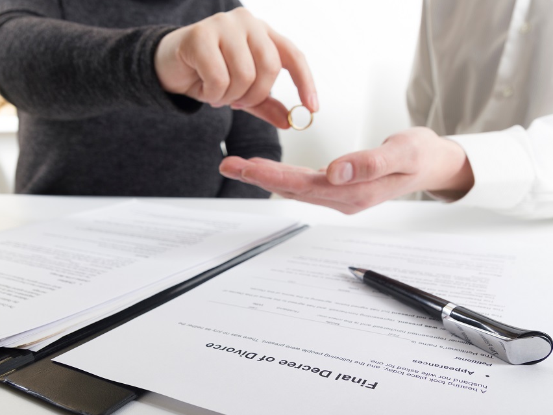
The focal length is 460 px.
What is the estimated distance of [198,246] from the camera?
0.45 m

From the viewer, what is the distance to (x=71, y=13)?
0.92 m

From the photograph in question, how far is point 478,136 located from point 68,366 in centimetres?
48

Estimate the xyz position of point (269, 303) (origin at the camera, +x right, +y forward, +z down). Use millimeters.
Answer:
(-5, 316, 66)

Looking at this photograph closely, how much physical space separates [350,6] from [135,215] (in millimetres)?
1131

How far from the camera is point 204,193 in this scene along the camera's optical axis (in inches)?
40.6

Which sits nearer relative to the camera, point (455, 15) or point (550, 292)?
point (550, 292)

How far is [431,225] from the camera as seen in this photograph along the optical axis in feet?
1.86

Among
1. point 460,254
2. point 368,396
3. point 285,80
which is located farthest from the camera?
point 285,80

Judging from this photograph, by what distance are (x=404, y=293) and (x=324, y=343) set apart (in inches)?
3.0

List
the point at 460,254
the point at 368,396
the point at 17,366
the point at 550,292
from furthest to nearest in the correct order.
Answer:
the point at 460,254 → the point at 550,292 → the point at 17,366 → the point at 368,396

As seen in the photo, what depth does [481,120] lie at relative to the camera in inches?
36.1

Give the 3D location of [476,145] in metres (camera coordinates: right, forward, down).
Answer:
(0.23, 0.53, -0.07)

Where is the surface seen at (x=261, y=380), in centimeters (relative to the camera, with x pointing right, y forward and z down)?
(-1, 23, 9)

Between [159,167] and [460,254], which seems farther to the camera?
[159,167]

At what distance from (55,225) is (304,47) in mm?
1124

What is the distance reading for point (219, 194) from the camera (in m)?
1.08

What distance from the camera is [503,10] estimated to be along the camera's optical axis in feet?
2.85

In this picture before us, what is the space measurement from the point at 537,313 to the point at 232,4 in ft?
3.35

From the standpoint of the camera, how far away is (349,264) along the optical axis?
389mm

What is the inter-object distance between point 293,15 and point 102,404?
1.42m

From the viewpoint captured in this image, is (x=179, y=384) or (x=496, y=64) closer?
(x=179, y=384)

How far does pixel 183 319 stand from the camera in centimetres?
30
